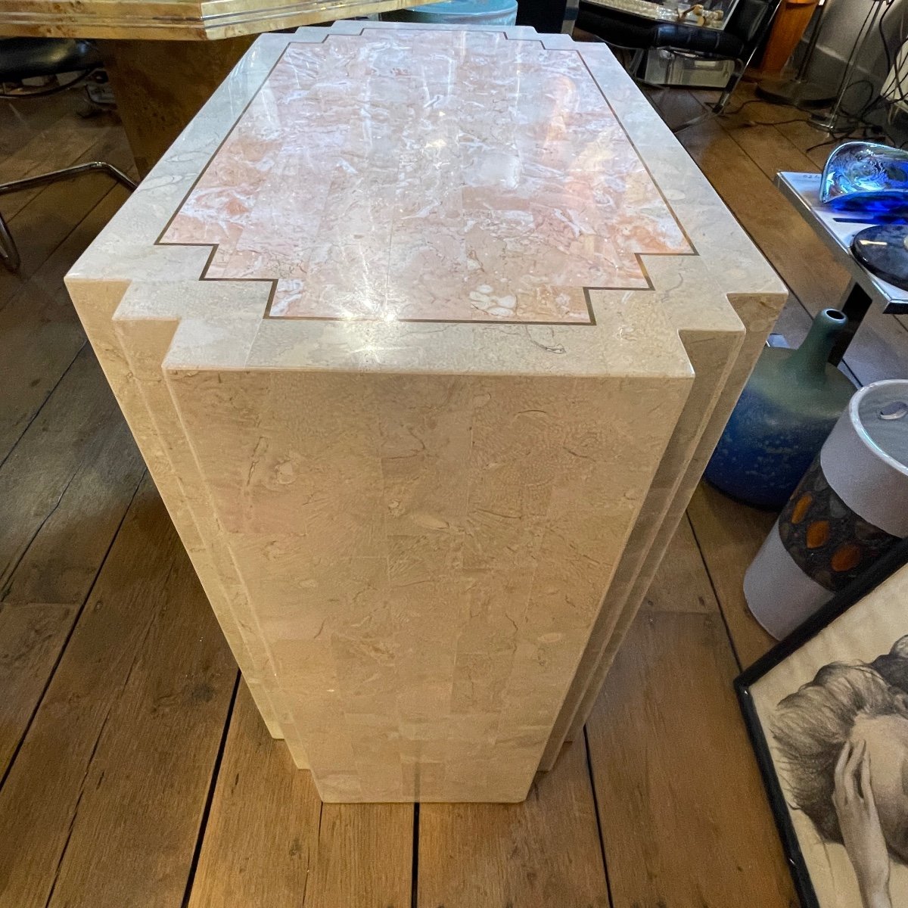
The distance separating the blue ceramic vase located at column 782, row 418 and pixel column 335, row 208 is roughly 1.00 meters.
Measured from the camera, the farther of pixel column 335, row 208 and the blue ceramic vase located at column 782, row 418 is the blue ceramic vase located at column 782, row 418.
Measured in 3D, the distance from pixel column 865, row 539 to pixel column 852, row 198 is 0.68 meters.
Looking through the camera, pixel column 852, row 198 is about 1.77 meters away.
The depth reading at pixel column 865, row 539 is 1.47 meters.
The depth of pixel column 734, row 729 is 1.56 meters.
